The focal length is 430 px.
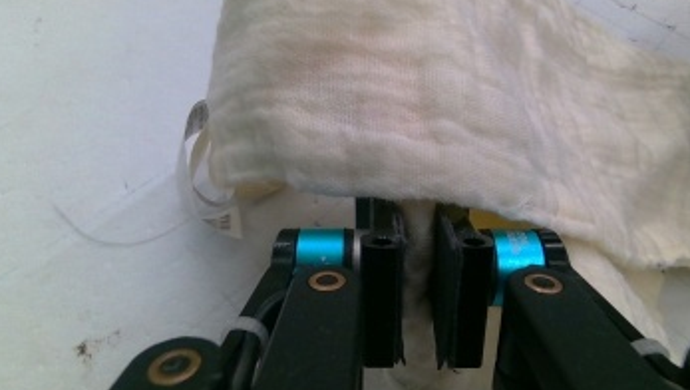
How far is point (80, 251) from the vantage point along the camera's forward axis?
15.2 centimetres

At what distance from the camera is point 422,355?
96 millimetres

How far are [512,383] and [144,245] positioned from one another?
0.129 m

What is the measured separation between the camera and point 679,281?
0.148 m

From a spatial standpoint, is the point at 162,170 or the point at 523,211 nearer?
the point at 523,211

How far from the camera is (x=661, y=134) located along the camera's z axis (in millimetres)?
162

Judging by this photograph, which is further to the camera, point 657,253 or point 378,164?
point 657,253

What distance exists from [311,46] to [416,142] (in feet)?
0.094

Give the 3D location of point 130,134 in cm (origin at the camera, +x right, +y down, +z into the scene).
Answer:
(-8.7, -2.5, 17.9)

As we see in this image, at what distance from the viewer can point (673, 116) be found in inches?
6.58

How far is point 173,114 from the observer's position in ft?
0.607

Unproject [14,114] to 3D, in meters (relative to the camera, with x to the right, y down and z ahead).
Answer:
(-0.136, -0.033, 0.183)

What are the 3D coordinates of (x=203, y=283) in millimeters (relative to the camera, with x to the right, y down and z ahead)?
(-47, 30, 147)

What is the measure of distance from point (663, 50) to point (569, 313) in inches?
8.76

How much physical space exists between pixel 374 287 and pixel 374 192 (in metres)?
0.019

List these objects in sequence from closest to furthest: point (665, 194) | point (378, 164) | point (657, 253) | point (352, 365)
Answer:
point (352, 365)
point (378, 164)
point (657, 253)
point (665, 194)

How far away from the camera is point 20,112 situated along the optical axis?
0.183 meters

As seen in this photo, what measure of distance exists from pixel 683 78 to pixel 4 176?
10.91 inches

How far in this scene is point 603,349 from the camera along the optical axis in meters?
0.054

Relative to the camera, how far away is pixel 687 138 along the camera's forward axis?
16.1 centimetres

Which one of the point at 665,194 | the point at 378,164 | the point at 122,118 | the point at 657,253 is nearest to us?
the point at 378,164

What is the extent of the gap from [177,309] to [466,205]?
102 mm

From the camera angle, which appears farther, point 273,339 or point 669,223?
point 669,223
